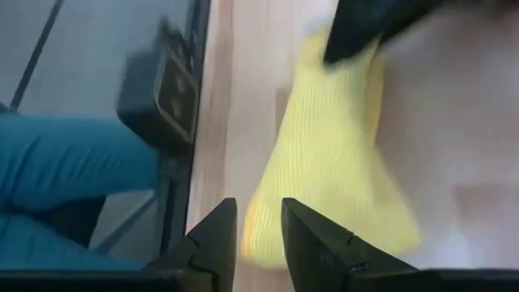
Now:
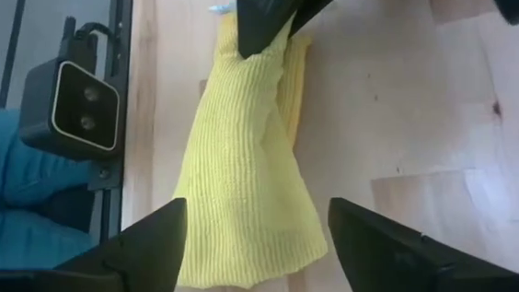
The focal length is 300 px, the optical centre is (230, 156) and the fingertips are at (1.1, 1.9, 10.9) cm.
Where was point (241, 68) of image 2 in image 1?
[331, 77]
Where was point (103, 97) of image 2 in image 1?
[188, 90]
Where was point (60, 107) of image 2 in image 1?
[162, 90]
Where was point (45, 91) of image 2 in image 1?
[150, 75]
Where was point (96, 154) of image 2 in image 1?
[174, 140]
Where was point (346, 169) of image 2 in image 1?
[427, 176]
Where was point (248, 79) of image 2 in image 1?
[341, 86]
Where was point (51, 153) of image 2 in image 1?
[134, 134]
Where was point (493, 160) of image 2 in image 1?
out of view
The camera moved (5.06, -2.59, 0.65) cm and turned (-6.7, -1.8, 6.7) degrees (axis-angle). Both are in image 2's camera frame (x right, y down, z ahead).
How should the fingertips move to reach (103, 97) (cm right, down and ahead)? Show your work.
Match in image 1: (188, 90)
Lens distortion: small
Without the rotation = (188, 90) rotated by (6.7, 1.8, -6.7) degrees = (187, 58)
Parallax in x = 187 - 103 = 84 px
Pixels from centre = 187 - 230 = -43 px
Depth = (focal length × move right - pixels from centre × move ahead) / parallax = (300 × 5.06 - (-43) × 0.65) / 84 = (1518 - (-27.95)) / 84 = 1545.95 / 84 = 18.4 cm
Right of the camera = (x - centre x) × depth / focal length = (103 - 230) × 18.4 / 300 = -7.8 cm
Down from the camera = (y - centre y) × depth / focal length = (97 - 156) × 18.4 / 300 = -3.6 cm
Offset = (right, down, depth) - fingertips = (-7.8, -3.6, 18.4) - (1.1, 1.9, 10.9) = (-8.9, -5.5, 7.5) cm
Between the fingers? no
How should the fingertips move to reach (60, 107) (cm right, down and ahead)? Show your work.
Match in image 1: (162, 90)
Lens distortion: small
Without the rotation = (162, 90) rotated by (6.7, 1.8, -6.7) degrees = (160, 61)
Parallax in x = 160 - 60 = 100 px
Pixels from centre = 160 - 230 = -70 px
Depth = (focal length × move right - pixels from centre × move ahead) / parallax = (300 × 5.06 - (-70) × 0.65) / 100 = (1518 - (-45.5)) / 100 = 1563.5 / 100 = 15.6 cm
Right of the camera = (x - centre x) × depth / focal length = (60 - 230) × 15.6 / 300 = -8.8 cm
Down from the camera = (y - centre y) × depth / focal length = (107 - 156) × 15.6 / 300 = -2.5 cm
Offset = (right, down, depth) - fingertips = (-8.8, -2.5, 15.6) - (1.1, 1.9, 10.9) = (-9.9, -4.4, 4.7) cm
Between the fingers? no
